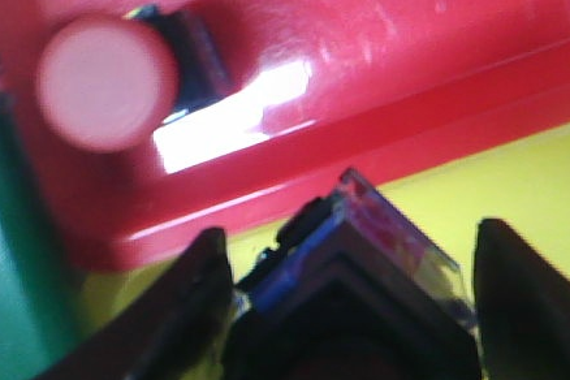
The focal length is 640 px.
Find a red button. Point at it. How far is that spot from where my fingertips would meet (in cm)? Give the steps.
Where the fingertips would meet: pixel (363, 275), depth ≈ 11.7 cm
Red button: pixel (107, 82), depth ≈ 17.8 cm
Forward = object depth - fingertip depth = 17.8 - 11.7 = 6.1 cm
Right of the fingertips ≈ -6.9 cm
Down from the fingertips ≈ -3.7 cm
Total distance = sqrt(forward^2 + right^2 + down^2) = sqrt(6.1^2 + (-6.9)^2 + (-3.7)^2) = 9.9 cm
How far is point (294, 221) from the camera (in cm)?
11.7
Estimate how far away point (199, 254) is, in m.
0.101
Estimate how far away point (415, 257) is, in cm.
11.4
